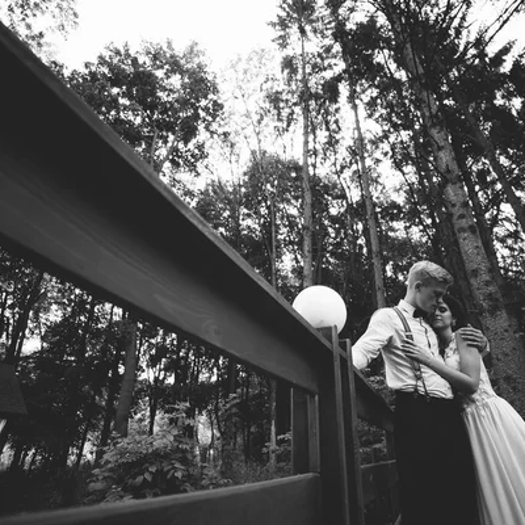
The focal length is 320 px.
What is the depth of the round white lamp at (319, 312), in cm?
205.1
